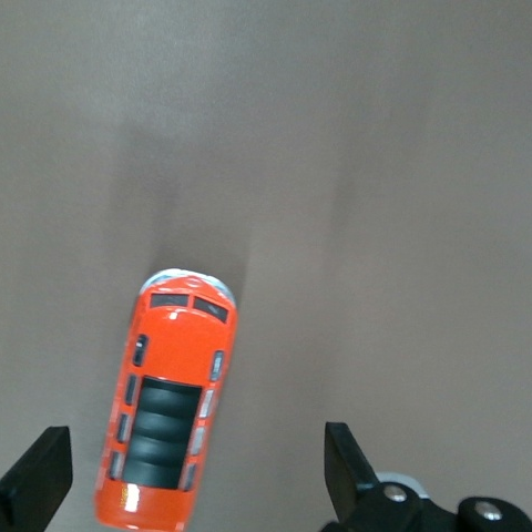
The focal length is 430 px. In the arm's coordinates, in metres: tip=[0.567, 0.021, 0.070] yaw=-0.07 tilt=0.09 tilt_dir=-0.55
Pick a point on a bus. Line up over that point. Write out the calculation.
Bus: pixel (169, 401)
Spot straight below the gripper: (199, 403)
Gap right in the picture ≈ -0.013 m
Gap up in the picture ≈ 0.002 m
Picture right, in the arm's axes = (cos(yaw), sin(yaw)) = (cos(-0.07), sin(-0.07)) = (0.998, -0.070)
Picture up, in the arm's axes = (-sin(yaw), cos(yaw)) = (0.070, 0.998)
Move = gap right · picture right + gap up · picture up = -0.013 · (0.998, -0.070) + 0.002 · (0.070, 0.998) = (-0.013, 0.003) m
New position = tip + move = (0.567, 0.021) + (-0.013, 0.003) = (0.554, 0.024) m
Length of the move = √((-0.013)² + 0.003²) = 0.013 m
Lined up before moving (within 0.02 m)? 0.013 < 0.02, so yes
